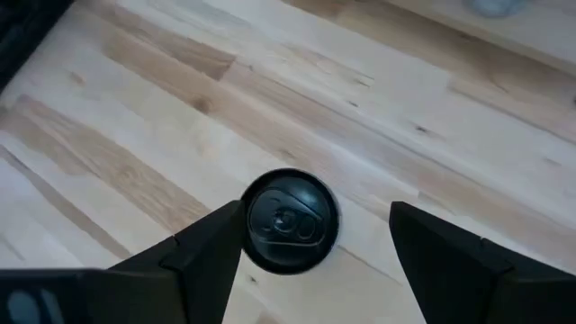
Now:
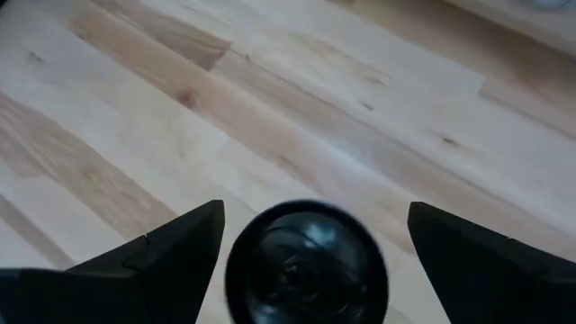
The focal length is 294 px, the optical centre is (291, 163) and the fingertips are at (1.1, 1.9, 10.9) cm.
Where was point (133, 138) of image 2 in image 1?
[159, 140]
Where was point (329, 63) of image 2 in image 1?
[320, 69]
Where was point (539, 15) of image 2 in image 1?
[488, 21]
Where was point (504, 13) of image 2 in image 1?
[460, 21]
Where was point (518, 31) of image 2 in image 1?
[473, 35]
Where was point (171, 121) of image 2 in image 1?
[189, 124]
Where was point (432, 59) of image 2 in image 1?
[407, 61]
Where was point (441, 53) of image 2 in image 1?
[415, 56]
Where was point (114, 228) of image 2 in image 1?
[148, 214]
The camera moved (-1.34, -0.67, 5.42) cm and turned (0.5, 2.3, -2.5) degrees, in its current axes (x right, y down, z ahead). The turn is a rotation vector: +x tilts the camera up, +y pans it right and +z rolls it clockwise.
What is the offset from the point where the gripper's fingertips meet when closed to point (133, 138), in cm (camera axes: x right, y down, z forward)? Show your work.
In image 1: (159, 140)
Lens distortion: small
Corrected for the turn = (159, 140) rotated by (-0.5, -2.3, 2.5) degrees = (146, 136)
Parallax in x = 146 − 133 = 13 px
Pixels from centre = 146 − 291 = -145 px
Depth = (focal length × move right − pixels from centre × move ahead) / parallax = (294 × (-1.34) − (-145) × 5.42) / 13 = (-393.96 − (-785.9)) / 13 = 391.94 / 13 = 30.1 cm
Right of the camera ≈ -16.3 cm
Down from the camera ≈ -2.7 cm
From the fingertips = (right, down, depth) − fingertips = (-16.3, -2.7, 30.1) − (1.1, 1.9, 10.9) = (-17.4, -4.6, 19.2) cm
Between the fingers? no
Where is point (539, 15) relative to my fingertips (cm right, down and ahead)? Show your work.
In image 1: (488, 21)
Lens distortion: small
Corrected for the turn = (488, 21) rotated by (-0.5, -2.3, 2.5) degrees = (476, 36)
Parallax in x = 476 − 539 = -63 px
Pixels from centre = 476 − 291 = 185 px
Depth = (focal length × move right − pixels from centre × move ahead) / parallax = (294 × (-1.34) − 185 × 5.42) / (-63) = (-393.96 − 1002.7) / (-63) = -1396.66 / (-63) = 22.2 cm
Right of the camera ≈ 19.0 cm
Down from the camera ≈ -11.4 cm
From the fingertips = (right, down, depth) − fingertips = (19.0, -11.4, 22.2) − (1.1, 1.9, 10.9) = (17.9, -13.3, 11.3) cm
Between the fingers? no
